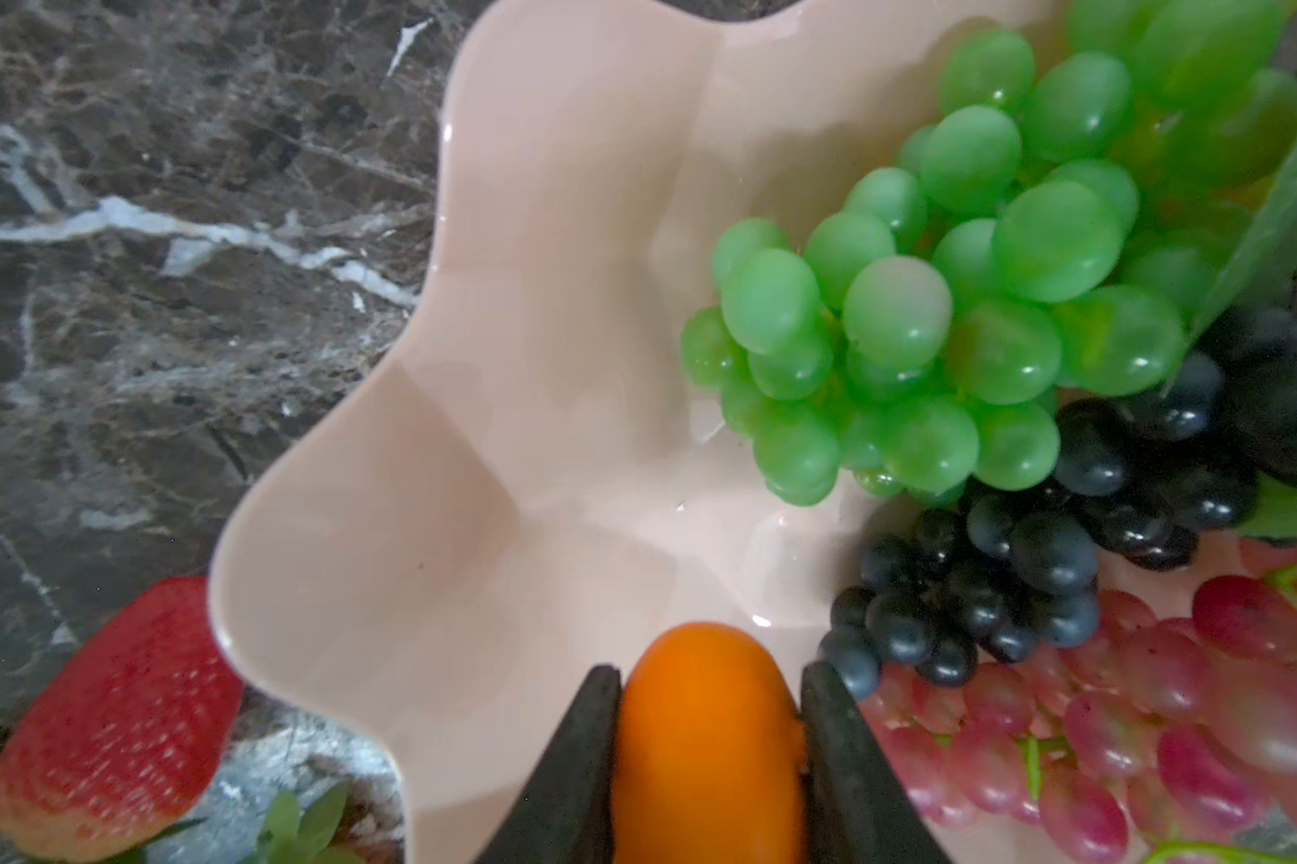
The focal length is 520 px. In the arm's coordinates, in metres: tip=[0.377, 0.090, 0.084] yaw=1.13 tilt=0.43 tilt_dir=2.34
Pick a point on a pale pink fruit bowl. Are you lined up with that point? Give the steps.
Pale pink fruit bowl: at (523, 506)
Going straight down, the gripper lands at: (710, 694)
Offset right in the image ≈ -0.039 m
Offset up in the image ≈ 0.024 m
Image right, in the arm's axes = (cos(yaw), sin(yaw)) = (cos(1.13), sin(1.13)) = (0.427, 0.904)
Image up, in the arm's axes = (-sin(yaw), cos(yaw)) = (-0.904, 0.427)
Move = offset right · image right + offset up · image up = -0.039 · (0.427, 0.904) + 0.024 · (-0.904, 0.427) = (-0.038, -0.025) m
Goal = tip + move = (0.377, 0.090) + (-0.038, -0.025) = (0.339, 0.065) m
Distance to move = √((-0.038)² + (-0.025)²) = 0.045 m
Lined up (within 0.02 m)? 0.045 ≥ 0.02, so no
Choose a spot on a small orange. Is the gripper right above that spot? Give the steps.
Small orange: at (708, 753)
Going straight down, the gripper lands at: (710, 694)
Offset right in the image ≈ -0.003 m
Offset up in the image ≈ 0.004 m
Image right, in the arm's axes = (cos(yaw), sin(yaw)) = (cos(1.13), sin(1.13)) = (0.427, 0.904)
Image up, in the arm's axes = (-sin(yaw), cos(yaw)) = (-0.904, 0.427)
Move = offset right · image right + offset up · image up = -0.003 · (0.427, 0.904) + 0.004 · (-0.904, 0.427) = (-0.005, -0.001) m
Goal = tip + move = (0.377, 0.090) + (-0.005, -0.001) = (0.372, 0.089) m
Distance to move = √((-0.005)² + (-0.001)²) = 0.005 m
Lined up (within 0.02 m)? 0.005 < 0.02, so yes
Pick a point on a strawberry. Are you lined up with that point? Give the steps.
Strawberry: at (113, 753)
Going straight down, the gripper lands at: (710, 694)
Offset right in the image ≈ -0.129 m
Offset up in the image ≈ -0.024 m
Image right, in the arm's axes = (cos(yaw), sin(yaw)) = (cos(1.13), sin(1.13)) = (0.427, 0.904)
Image up, in the arm's axes = (-sin(yaw), cos(yaw)) = (-0.904, 0.427)
Move = offset right · image right + offset up · image up = -0.129 · (0.427, 0.904) + (-0.024) · (-0.904, 0.427) = (-0.033, -0.127) m
Goal = tip + move = (0.377, 0.090) + (-0.033, -0.127) = (0.344, -0.037) m
Distance to move = √((-0.033)² + (-0.127)²) = 0.131 m
Lined up (within 0.02 m)? 0.131 ≥ 0.02, so no
